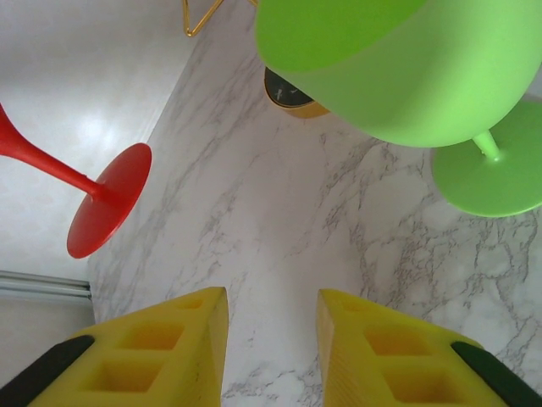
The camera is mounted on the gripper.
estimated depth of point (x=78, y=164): 61 cm
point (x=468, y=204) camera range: 20 cm
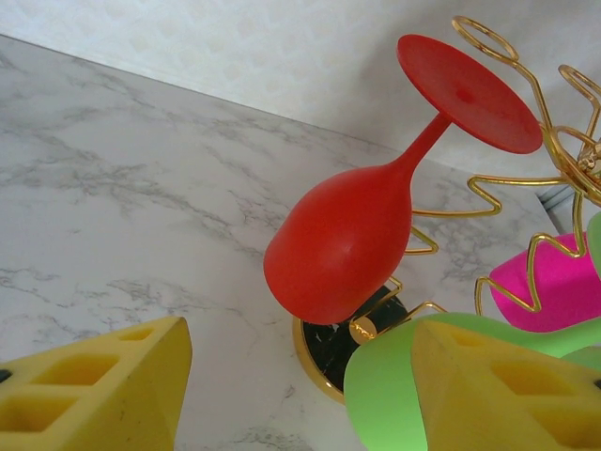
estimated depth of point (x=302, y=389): 37 cm
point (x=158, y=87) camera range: 53 cm
